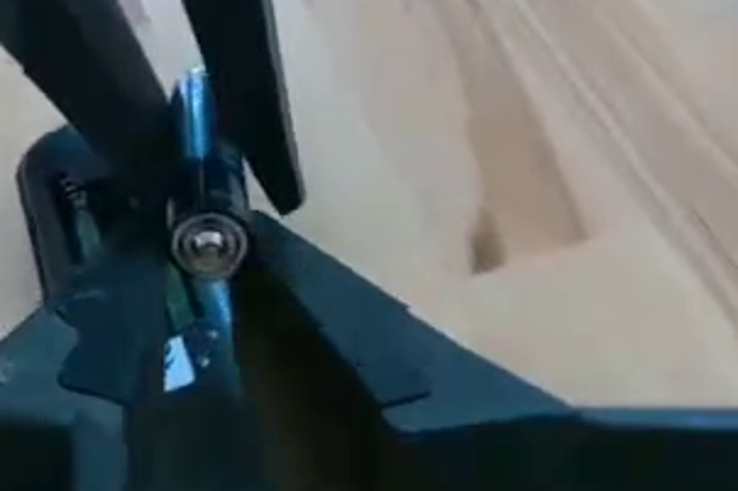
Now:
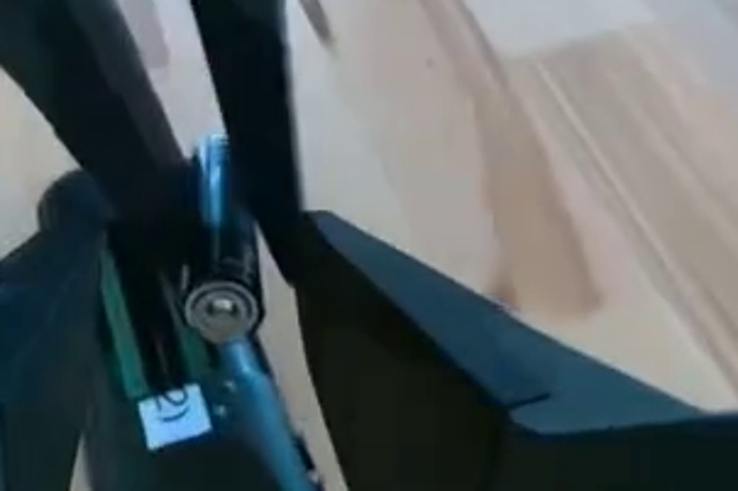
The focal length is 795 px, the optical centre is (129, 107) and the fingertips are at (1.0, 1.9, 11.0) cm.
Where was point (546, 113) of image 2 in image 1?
[528, 50]
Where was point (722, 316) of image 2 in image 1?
[711, 240]
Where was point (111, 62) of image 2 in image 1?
[81, 0]
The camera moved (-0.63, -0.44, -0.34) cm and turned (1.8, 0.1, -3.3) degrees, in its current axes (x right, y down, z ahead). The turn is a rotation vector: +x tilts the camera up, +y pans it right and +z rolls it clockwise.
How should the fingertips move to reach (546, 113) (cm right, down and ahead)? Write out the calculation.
In image 1: (528, 50)
Lens distortion: small
Corrected for the turn = (528, 50) rotated by (-1.8, -0.1, 3.3) degrees = (528, 98)
Parallax in x = 528 - 546 = -18 px
Pixels from centre = 528 - 129 = 399 px
Depth = (focal length · move right - pixels from centre · move ahead) / parallax = (795 · (-0.63) - 399 · (-0.34)) / (-18) = (-500.85 - (-135.66)) / (-18) = -365.19 / (-18) = 20.3 cm
Right of the camera = (x - centre x) · depth / focal length = (546 - 129) · 20.3 / 795 = 10.6 cm
Down from the camera = (y - centre y) · depth / focal length = (113 - 107) · 20.3 / 795 = 0.2 cm
From the fingertips = (right, down, depth) - fingertips = (10.6, 0.2, 20.3) - (1.0, 1.9, 11.0) = (9.6, -1.7, 9.3) cm
Between the fingers? no
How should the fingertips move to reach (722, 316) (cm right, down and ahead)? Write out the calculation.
In image 1: (711, 240)
Lens distortion: small
Corrected for the turn = (711, 240) rotated by (-1.8, -0.1, 3.3) degrees = (703, 299)
Parallax in x = 703 - 722 = -19 px
Pixels from centre = 703 - 129 = 574 px
Depth = (focal length · move right - pixels from centre · move ahead) / parallax = (795 · (-0.63) - 574 · (-0.34)) / (-19) = (-500.85 - (-195.16)) / (-19) = -305.69 / (-19) = 16.1 cm
Right of the camera ≈ 12.2 cm
Down from the camera ≈ 4.3 cm
From the fingertips = (right, down, depth) - fingertips = (12.2, 4.3, 16.1) - (1.0, 1.9, 11.0) = (11.2, 2.4, 5.1) cm
Between the fingers? no
